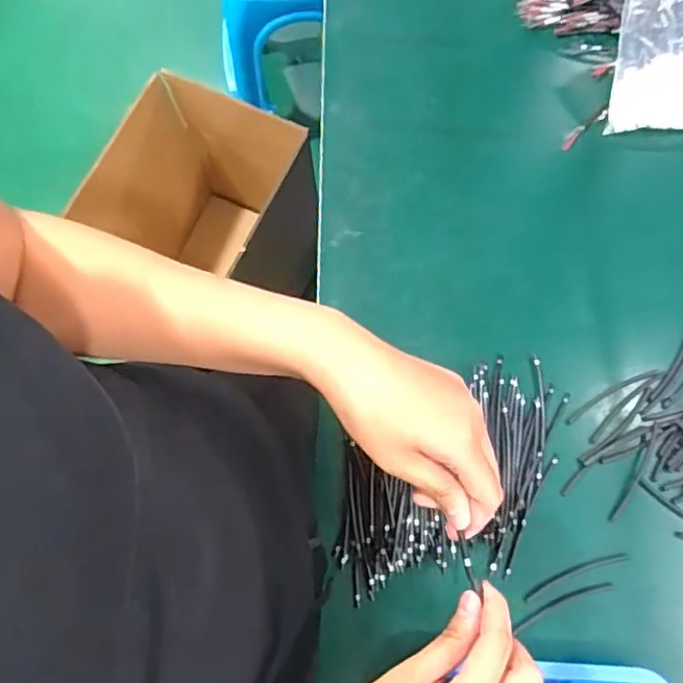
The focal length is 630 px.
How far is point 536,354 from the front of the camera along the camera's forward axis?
2.223 feet

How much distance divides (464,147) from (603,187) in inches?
6.75

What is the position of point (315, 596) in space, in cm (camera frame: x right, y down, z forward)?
(-1.7, 17.6, 42.9)

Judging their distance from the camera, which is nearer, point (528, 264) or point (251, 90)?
point (528, 264)

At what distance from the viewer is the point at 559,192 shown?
73.8cm

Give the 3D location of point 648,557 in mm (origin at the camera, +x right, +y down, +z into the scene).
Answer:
(314, 221, 619)

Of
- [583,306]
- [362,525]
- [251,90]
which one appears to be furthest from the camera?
[251,90]

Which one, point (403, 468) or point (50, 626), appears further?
point (403, 468)

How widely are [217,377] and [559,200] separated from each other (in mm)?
473

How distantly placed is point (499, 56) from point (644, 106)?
0.636ft

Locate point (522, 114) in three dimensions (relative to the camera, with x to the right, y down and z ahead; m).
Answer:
(0.224, -0.279, 0.774)

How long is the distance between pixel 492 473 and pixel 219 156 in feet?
3.812

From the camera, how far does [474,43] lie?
2.723ft

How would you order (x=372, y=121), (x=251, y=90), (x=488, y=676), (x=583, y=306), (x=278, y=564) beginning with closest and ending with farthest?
(x=488, y=676) → (x=278, y=564) → (x=583, y=306) → (x=372, y=121) → (x=251, y=90)

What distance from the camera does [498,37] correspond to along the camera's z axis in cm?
82.7

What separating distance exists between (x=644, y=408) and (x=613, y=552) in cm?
15.5

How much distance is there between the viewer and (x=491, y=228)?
0.723 m

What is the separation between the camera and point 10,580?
0.622 feet

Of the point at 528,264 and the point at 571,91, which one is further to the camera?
the point at 571,91

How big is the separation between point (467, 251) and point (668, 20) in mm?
377

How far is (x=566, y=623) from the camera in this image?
59.8 cm

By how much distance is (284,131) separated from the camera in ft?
3.753

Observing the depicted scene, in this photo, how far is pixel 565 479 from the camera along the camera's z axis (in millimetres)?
641
